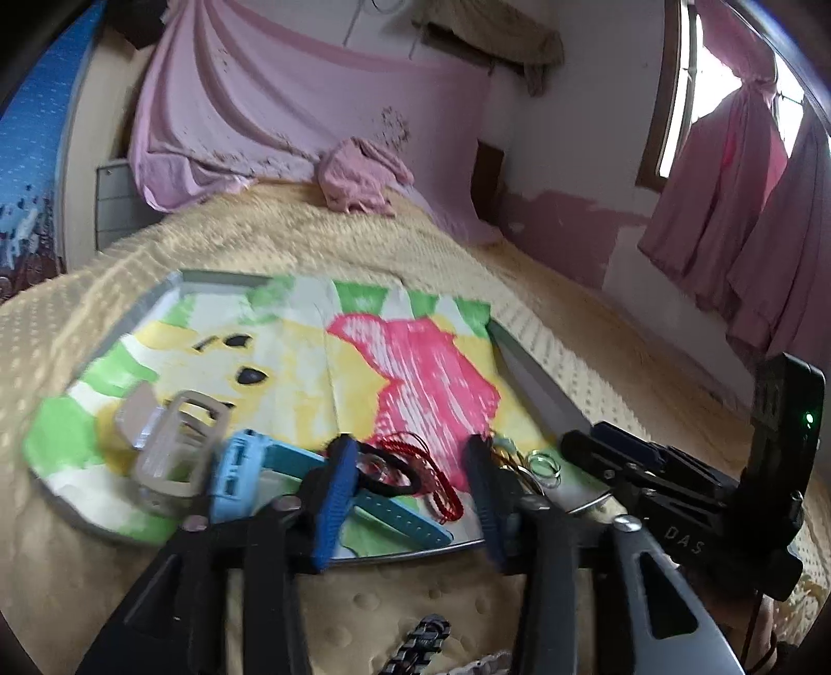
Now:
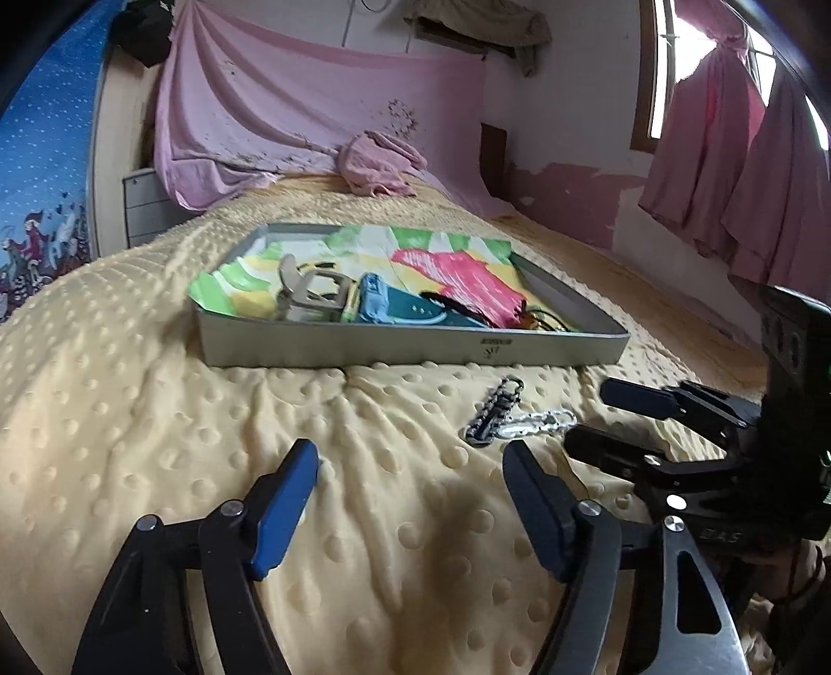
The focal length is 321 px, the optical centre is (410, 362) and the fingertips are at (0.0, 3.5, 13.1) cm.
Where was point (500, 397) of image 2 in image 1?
[412, 648]
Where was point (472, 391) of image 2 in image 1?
[375, 634]
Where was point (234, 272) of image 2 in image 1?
[111, 368]
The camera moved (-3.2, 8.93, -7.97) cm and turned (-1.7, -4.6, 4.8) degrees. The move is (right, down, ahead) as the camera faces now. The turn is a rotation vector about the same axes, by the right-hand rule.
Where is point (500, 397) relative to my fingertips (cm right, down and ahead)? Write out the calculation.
Match in image 1: (412, 648)
Lens distortion: too large to triangulate
Depth ≈ 17.2 cm
Right of the camera ≈ 5.0 cm
Down from the camera ≈ 2.0 cm
Offset = (right, down, depth) - fingertips = (5.0, 2.0, 17.2) - (0.0, 3.5, 13.1) = (5.0, -1.5, 4.1) cm
Between the fingers? no
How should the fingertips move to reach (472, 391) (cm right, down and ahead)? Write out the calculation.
Match in image 1: (375, 634)
Lens distortion: too large to triangulate
Depth ≈ 17.6 cm
Right of the camera = (x - centre x) * depth / focal length = (472 - 410) * 17.6 / 321 = 3.4 cm
Down from the camera = (y - centre y) * depth / focal length = (391 - 362) * 17.6 / 321 = 1.6 cm
Offset = (right, down, depth) - fingertips = (3.4, 1.6, 17.6) - (0.0, 3.5, 13.1) = (3.4, -1.9, 4.5) cm
Between the fingers? no
